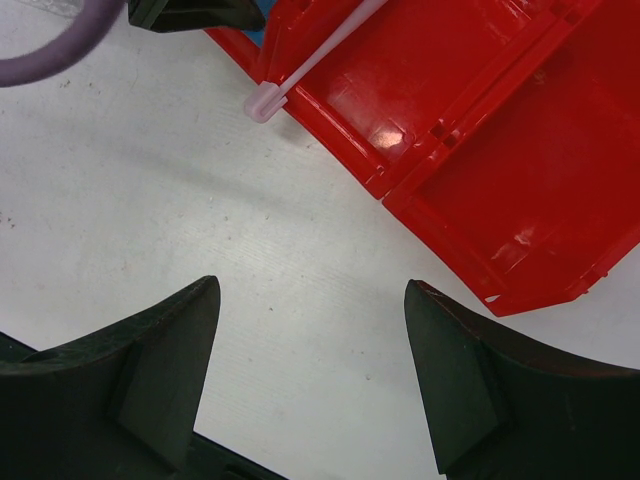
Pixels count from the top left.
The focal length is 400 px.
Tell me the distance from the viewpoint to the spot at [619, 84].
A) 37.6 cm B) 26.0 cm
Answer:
B
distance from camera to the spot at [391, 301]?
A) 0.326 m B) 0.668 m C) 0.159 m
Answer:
A
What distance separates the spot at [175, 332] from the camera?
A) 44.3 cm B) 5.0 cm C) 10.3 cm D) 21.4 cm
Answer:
C
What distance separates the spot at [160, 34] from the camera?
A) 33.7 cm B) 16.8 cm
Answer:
A
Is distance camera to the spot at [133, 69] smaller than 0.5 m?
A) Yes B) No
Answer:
A
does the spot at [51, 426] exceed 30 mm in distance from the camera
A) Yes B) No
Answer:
A
